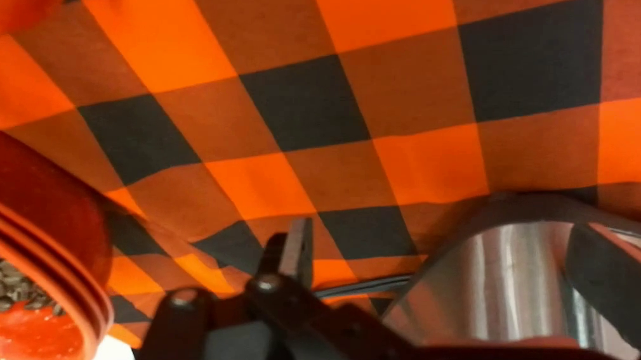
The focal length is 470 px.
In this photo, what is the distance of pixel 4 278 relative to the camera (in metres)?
0.24

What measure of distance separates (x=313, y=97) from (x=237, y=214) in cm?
8.4

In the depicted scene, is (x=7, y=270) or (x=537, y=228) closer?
(x=537, y=228)

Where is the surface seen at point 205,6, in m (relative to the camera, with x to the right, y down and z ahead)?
(-0.037, -0.057, 0.155)

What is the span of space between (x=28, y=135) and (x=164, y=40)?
82mm

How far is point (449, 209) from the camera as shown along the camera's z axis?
19.7cm

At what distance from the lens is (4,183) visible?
0.598ft

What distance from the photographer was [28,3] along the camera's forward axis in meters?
0.12

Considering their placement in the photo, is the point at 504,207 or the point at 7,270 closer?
the point at 504,207

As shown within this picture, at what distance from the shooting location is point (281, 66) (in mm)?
165

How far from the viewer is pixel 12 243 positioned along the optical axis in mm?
175

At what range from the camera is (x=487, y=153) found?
0.561 feet

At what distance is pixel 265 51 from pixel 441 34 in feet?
0.20

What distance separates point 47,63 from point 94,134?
0.108 ft

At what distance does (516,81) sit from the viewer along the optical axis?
0.15 m

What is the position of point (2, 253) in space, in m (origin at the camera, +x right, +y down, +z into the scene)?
(-0.112, 0.026, 0.172)

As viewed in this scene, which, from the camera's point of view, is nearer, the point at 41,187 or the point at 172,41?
the point at 172,41

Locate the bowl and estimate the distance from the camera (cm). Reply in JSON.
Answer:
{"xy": [27, 187], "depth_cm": 19.2}
